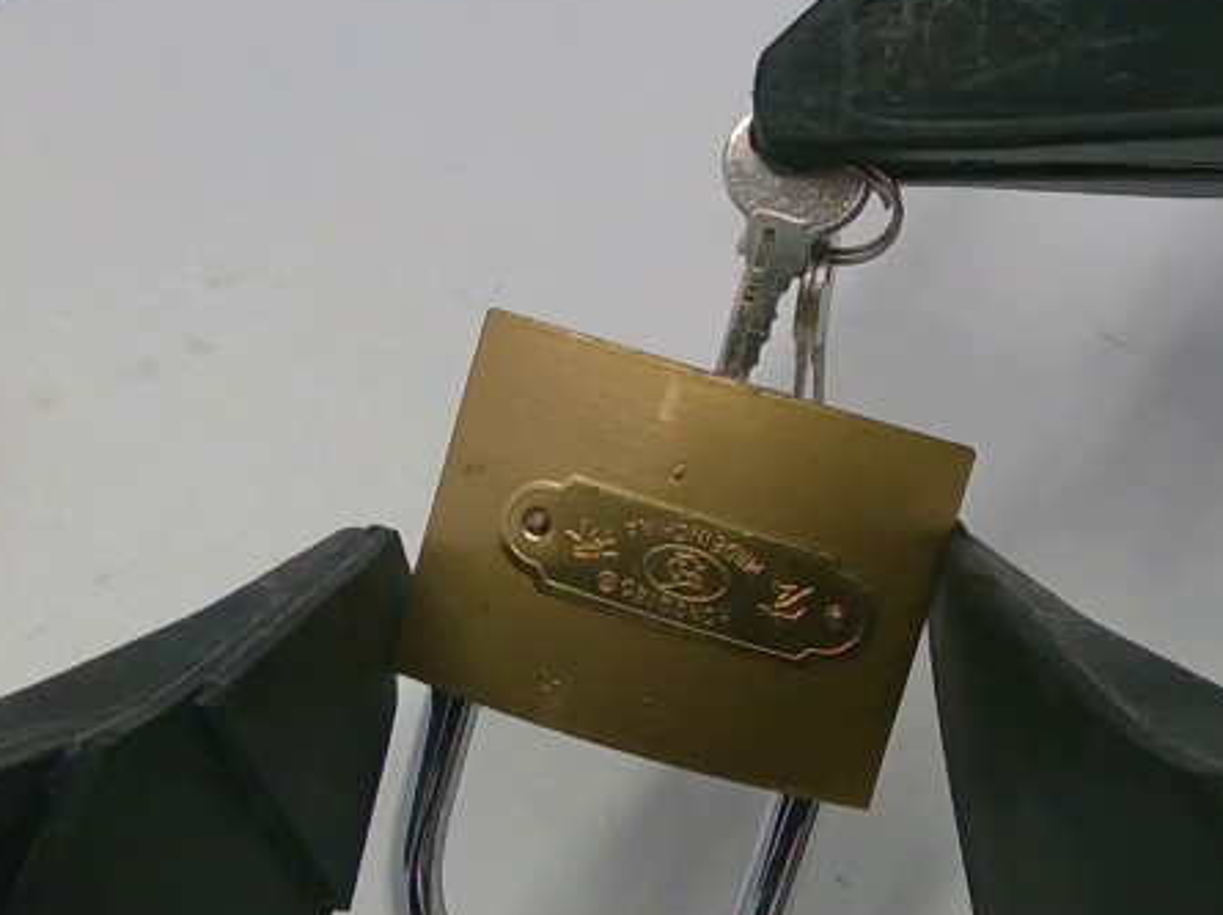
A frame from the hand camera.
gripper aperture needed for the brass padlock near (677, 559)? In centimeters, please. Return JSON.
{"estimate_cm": 6.3}
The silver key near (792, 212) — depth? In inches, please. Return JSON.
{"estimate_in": 5.2}
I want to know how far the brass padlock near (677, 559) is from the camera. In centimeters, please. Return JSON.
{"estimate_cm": 13.4}
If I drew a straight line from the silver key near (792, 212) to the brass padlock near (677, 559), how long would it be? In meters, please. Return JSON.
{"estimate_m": 0.045}
